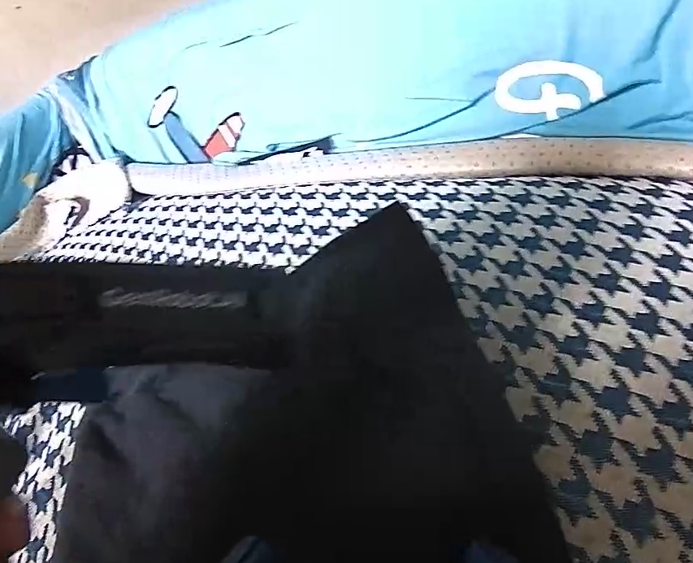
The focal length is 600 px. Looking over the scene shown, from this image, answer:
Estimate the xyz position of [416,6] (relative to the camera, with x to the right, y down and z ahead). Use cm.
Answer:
(4.9, -20.8, 41.7)

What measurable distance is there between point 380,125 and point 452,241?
174 mm

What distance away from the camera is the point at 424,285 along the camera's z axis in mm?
245

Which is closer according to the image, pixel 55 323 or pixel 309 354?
pixel 55 323

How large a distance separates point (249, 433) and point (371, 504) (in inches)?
2.68

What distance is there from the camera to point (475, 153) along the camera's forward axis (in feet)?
1.33

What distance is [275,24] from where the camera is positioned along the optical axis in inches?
19.89

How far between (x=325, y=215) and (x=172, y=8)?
90.5 centimetres

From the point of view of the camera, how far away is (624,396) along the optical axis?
210mm

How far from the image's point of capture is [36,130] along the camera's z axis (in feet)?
2.18

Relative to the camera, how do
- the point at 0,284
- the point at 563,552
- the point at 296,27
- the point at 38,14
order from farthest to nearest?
the point at 38,14 → the point at 296,27 → the point at 563,552 → the point at 0,284

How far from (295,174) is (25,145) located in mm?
390

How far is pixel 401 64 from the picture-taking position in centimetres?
44.2

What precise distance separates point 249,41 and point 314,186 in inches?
6.65

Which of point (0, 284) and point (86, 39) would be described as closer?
point (0, 284)

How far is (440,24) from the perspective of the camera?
0.41m

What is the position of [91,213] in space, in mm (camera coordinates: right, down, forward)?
(-291, -89, 653)

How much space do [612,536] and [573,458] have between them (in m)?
0.04

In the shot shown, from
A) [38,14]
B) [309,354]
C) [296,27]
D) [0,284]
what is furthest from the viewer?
[38,14]

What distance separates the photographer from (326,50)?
0.48 m

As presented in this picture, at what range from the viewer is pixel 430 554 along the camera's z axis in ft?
0.53

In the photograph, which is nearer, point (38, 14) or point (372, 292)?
point (372, 292)

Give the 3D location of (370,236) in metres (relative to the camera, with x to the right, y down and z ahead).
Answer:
(0.011, -0.021, 0.283)
